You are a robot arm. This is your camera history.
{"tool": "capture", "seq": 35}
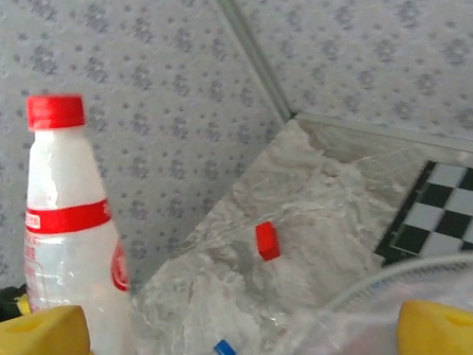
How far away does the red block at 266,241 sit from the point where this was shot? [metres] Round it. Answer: 0.70
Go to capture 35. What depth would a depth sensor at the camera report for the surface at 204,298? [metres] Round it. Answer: 0.72
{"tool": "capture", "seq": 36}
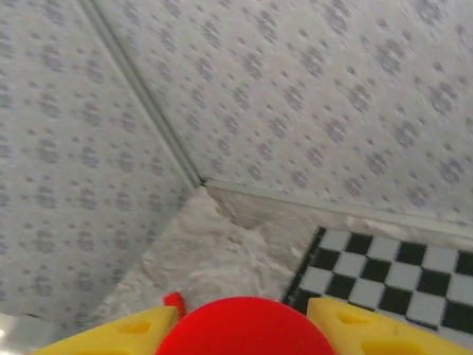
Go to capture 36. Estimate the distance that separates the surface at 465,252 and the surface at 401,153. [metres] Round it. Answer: 0.17
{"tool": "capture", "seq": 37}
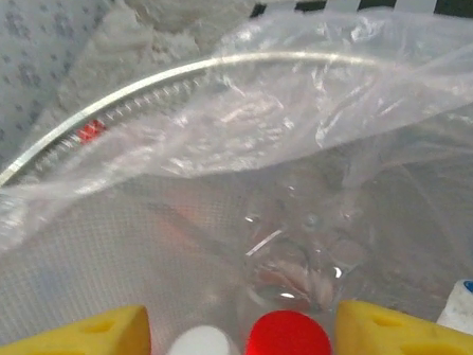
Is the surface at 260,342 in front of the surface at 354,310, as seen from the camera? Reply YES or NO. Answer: NO
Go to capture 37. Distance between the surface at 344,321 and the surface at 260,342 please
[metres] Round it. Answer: 0.06
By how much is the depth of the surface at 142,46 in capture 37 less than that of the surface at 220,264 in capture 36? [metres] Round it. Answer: 0.12
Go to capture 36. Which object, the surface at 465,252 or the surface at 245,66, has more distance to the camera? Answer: surface at 245,66
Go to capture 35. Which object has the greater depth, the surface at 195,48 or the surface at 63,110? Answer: surface at 195,48
